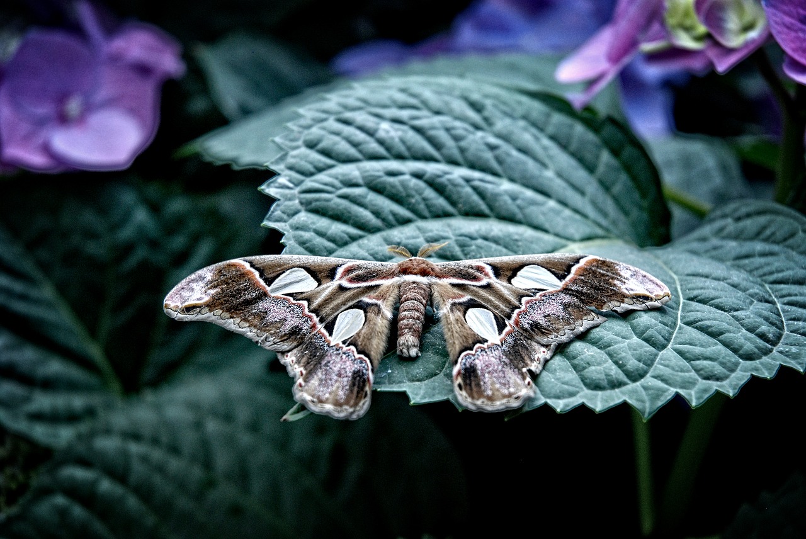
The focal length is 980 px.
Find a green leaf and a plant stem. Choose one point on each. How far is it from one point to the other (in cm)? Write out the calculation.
Green leaf: at (475, 69), depth ≈ 32.6 cm
Plant stem: at (688, 461), depth ≈ 27.3 cm
Offset across the image ≈ 13.2 cm
Depth offset = 32.6 − 27.3 = 5.3 cm
Distance = √(offset across the image² + depth offset²) = √(13.2² + 5.3²) = 14.2 cm
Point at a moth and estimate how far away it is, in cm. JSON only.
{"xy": [370, 296], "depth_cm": 22.4}
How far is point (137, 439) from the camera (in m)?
0.28
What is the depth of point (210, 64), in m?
0.37
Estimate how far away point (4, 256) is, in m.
0.32
